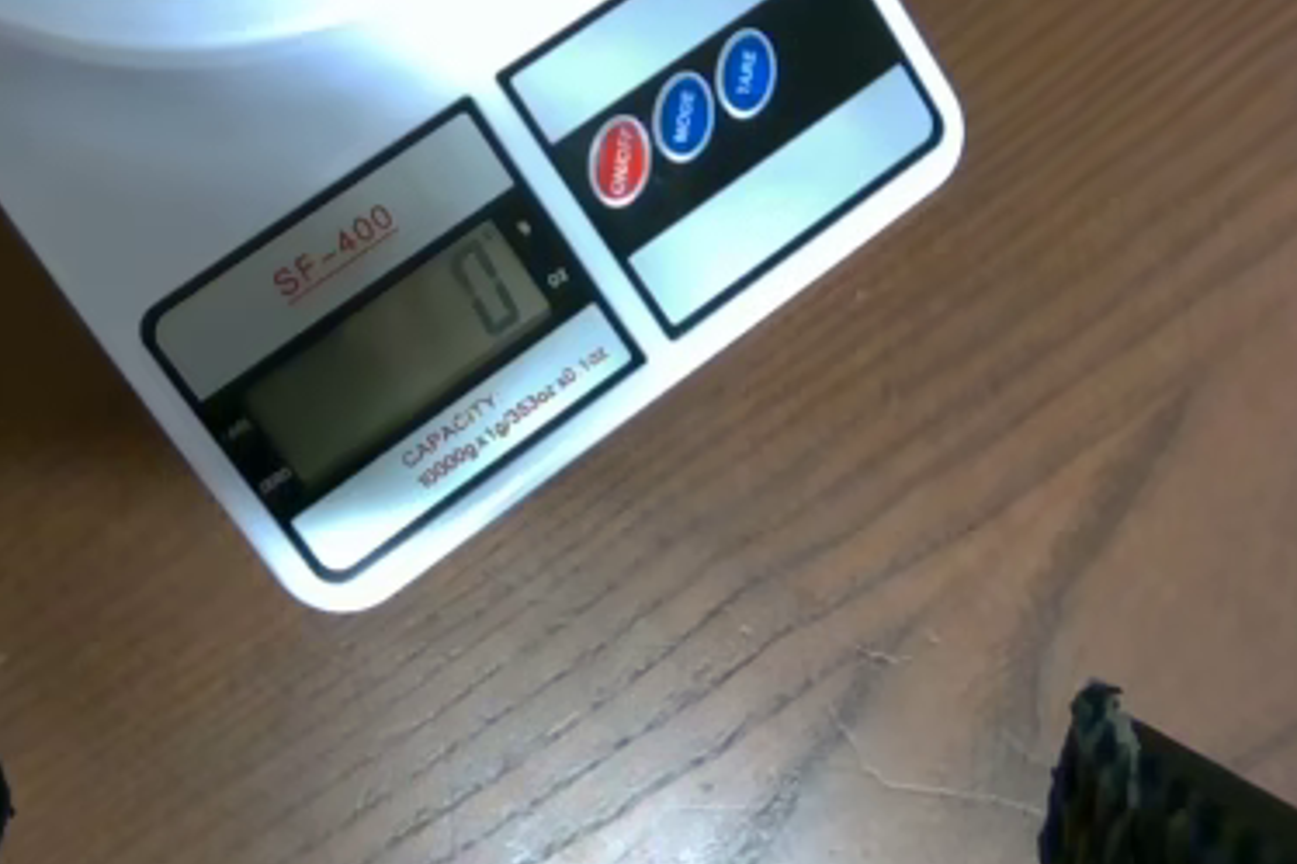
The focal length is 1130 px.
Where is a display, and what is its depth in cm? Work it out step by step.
Position in the image: (459, 310)
Endpoints: (275, 443), (523, 265)
Size in the image = sqrt((523 - 275)^2 + (443 - 265)^2) = 305 px
Real size ≈ 5.1 cm
Depth = focal length * real size / size in the image = 1130 * 5.1 / 305 = 18.9 cm
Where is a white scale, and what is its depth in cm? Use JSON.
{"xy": [421, 189], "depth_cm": 19.0}
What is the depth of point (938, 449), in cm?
22.2
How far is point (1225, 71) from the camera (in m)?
0.237
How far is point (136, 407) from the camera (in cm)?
20.1
